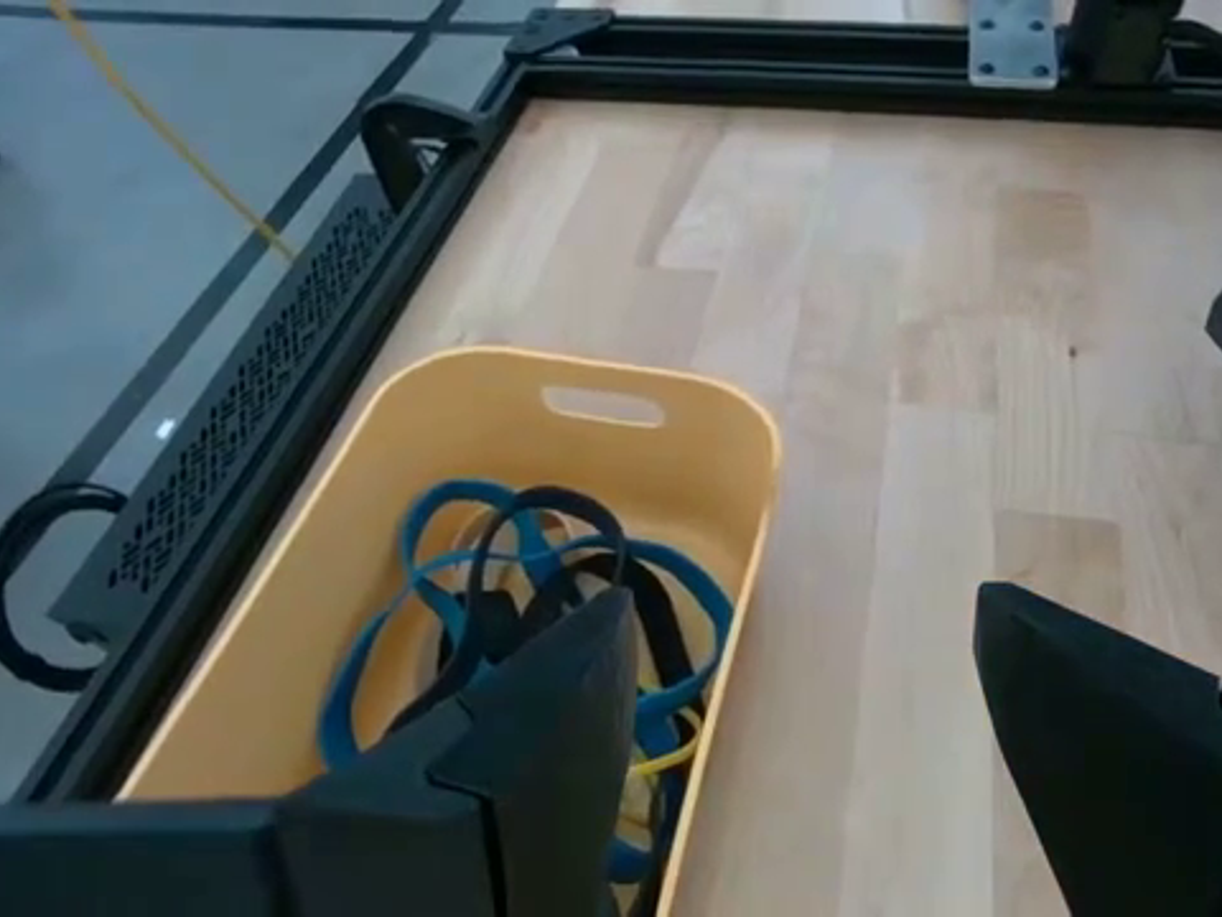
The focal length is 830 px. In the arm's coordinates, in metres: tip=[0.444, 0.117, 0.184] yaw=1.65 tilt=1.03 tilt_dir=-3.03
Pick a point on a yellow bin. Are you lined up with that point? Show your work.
Yellow bin: at (653, 436)
Going straight down, the gripper lands at: (794, 908)
Error right in the picture ~ -0.044 m
Error up in the picture ~ 0.145 m
Picture right, in the arm's axes = (cos(yaw), sin(yaw)) = (cos(1.65), sin(1.65)) = (-0.079, 0.997)
Picture up, in the arm's axes = (-sin(yaw), cos(yaw)) = (-0.997, -0.079)
Move = error right * picture right + error up * picture up = -0.044 * (-0.079, 0.997) + 0.145 * (-0.997, -0.079) = (-0.141, -0.055) m
New position = tip + move = (0.444, 0.117) + (-0.141, -0.055) = (0.303, 0.062) m
Distance to move = sqrt((-0.141)**2 + (-0.055)**2) = 0.151 m
Lined up (within 0.02 m)? 0.151 >= 0.02, so no
